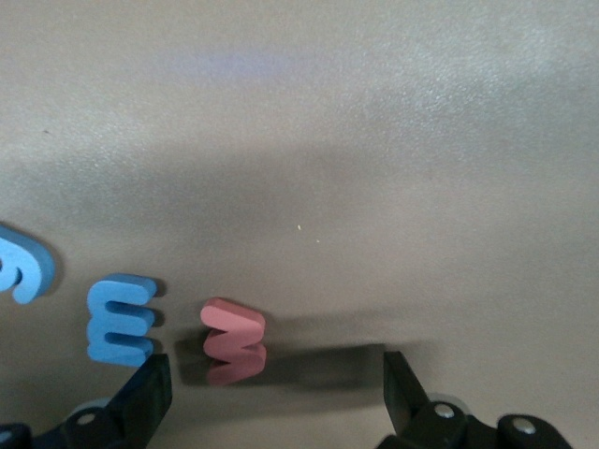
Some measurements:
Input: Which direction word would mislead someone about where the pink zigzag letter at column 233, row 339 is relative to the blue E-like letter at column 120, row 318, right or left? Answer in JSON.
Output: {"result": "left"}
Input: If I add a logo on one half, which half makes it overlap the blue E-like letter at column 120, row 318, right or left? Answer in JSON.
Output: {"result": "left"}
